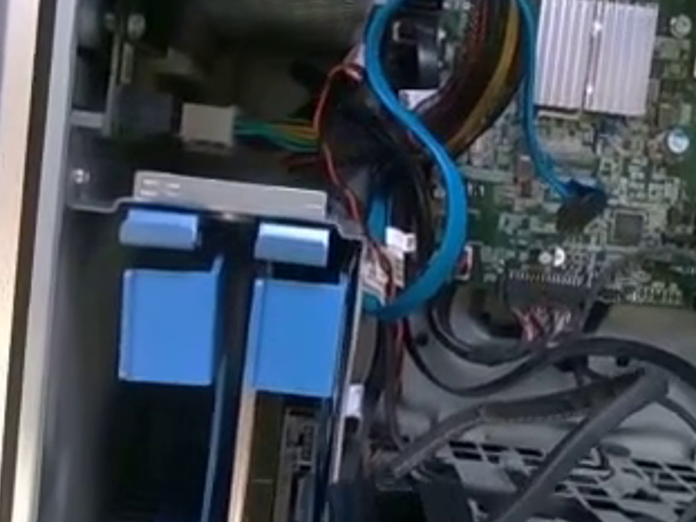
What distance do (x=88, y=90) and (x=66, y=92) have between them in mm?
21

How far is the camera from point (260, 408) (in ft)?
0.69

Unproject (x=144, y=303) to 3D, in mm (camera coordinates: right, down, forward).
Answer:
(-47, 10, 204)

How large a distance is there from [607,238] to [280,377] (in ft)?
0.59

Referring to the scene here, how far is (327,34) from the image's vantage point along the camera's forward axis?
0.950 ft

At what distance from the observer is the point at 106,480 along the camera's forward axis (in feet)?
0.92

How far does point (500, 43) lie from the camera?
0.879ft

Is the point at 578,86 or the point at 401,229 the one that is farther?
the point at 578,86

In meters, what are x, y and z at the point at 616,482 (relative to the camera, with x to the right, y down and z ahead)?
(0.096, 0.079, 0.320)

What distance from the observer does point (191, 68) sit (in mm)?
265

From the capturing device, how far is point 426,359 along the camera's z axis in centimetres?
35.3

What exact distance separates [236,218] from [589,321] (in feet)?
0.62

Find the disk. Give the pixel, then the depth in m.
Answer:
(289, 370), 0.205 m

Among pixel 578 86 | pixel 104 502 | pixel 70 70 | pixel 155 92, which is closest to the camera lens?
pixel 70 70

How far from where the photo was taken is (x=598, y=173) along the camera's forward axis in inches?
13.31

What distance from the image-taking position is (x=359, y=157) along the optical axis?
0.27 metres

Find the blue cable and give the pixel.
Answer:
(424, 124)

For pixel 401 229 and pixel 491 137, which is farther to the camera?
pixel 491 137

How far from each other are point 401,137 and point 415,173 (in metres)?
0.01
